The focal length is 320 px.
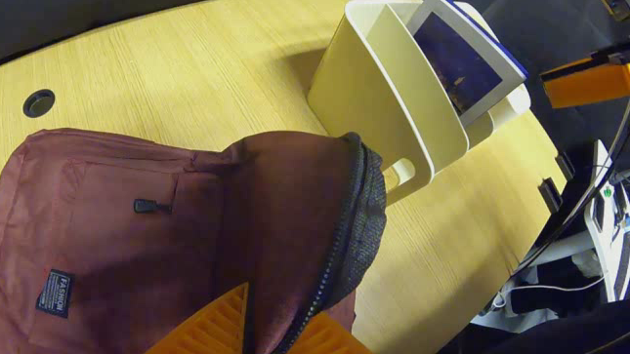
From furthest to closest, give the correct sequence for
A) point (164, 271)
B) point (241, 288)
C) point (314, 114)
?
point (314, 114)
point (164, 271)
point (241, 288)

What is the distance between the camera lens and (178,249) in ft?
0.797

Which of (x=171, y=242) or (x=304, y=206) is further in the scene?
(x=171, y=242)

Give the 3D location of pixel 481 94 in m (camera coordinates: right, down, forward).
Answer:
(0.198, -0.103, 0.312)

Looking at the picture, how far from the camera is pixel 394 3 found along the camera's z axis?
32.8cm

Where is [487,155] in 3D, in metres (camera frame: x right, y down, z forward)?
(0.349, -0.043, 0.549)

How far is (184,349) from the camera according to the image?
0.264 feet

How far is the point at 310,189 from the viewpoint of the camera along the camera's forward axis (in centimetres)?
14.4

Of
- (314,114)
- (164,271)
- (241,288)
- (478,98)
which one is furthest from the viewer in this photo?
(314,114)

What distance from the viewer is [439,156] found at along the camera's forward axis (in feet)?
1.271

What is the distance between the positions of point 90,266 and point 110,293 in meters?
0.032

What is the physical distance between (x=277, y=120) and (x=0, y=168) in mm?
397

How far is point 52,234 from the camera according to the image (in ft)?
0.642

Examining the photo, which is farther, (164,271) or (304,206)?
(164,271)

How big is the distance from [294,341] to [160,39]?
49.6 cm

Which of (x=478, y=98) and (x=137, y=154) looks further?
(x=478, y=98)

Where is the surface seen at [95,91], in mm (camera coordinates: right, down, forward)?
(-300, -136, 334)

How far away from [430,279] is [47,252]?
1.521 ft

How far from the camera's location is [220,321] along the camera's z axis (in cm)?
10.3

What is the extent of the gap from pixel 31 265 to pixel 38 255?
0.046 ft

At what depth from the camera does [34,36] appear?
0.880 feet

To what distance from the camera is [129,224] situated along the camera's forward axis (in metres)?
0.233

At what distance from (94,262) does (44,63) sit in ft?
1.262
